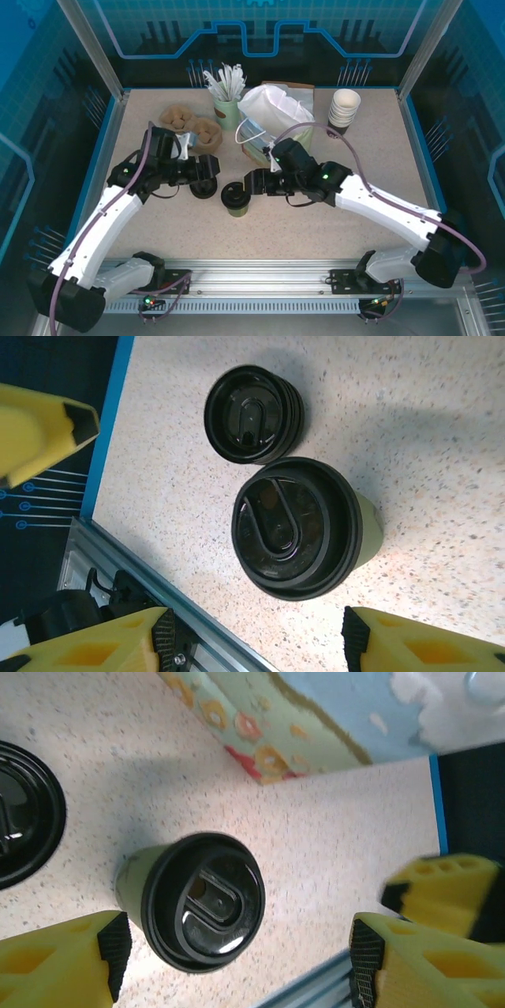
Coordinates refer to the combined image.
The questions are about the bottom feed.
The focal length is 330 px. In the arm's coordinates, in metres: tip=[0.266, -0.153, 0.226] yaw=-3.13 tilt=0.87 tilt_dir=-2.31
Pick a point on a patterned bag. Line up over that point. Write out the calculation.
Patterned bag: pixel (302, 697)
Where the gripper would land: (70, 874)
Error right in the image ≈ 0.126 m
Error up in the image ≈ 0.135 m
Image right, in the arm's axes = (cos(yaw), sin(yaw)) = (cos(-3.13), sin(-3.13)) = (-1.000, -0.012)
Image up, in the arm's axes = (-sin(yaw), cos(yaw)) = (0.012, -1.000)
Move = error right × image right + error up × image up = 0.126 × (-1.000, -0.012) + 0.135 × (0.012, -1.000) = (-0.124, -0.137) m
New position = tip + move = (0.266, -0.153) + (-0.124, -0.137) = (0.142, -0.290) m
Distance to move = √((-0.124)² + (-0.137)²) = 0.185 m
Lined up already (within 0.02 m)? 0.185 ≥ 0.02, so no
